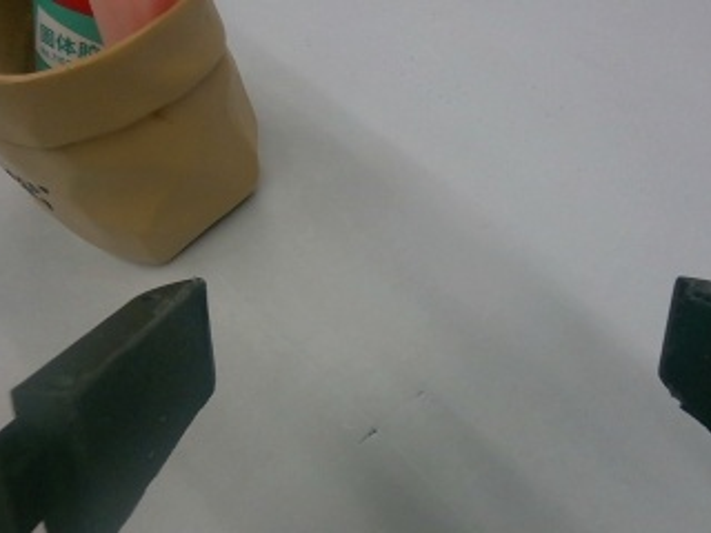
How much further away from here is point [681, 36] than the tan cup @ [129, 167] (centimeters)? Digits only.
9.2
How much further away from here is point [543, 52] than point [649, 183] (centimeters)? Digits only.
3.7
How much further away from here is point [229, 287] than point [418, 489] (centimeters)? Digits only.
3.2
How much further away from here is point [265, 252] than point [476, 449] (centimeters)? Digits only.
3.4
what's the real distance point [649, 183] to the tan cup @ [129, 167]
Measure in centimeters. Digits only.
17.8
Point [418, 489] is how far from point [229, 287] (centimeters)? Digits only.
8.5
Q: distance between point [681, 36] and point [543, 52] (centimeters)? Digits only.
7.1
